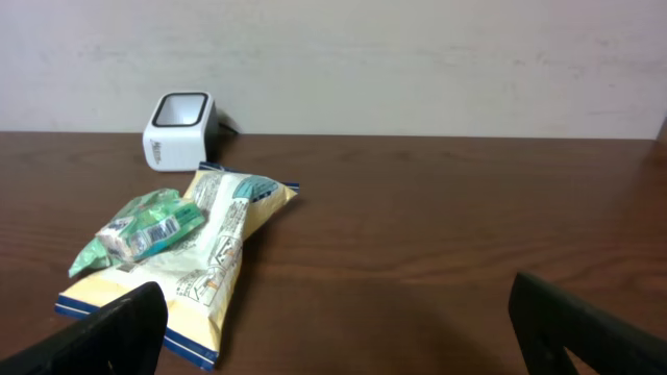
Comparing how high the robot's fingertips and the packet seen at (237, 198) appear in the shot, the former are lower.
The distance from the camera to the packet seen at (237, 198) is 0.33 metres.
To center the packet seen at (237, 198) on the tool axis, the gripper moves 0.09 metres to the left and 0.08 metres down.
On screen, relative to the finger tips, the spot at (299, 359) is lower.
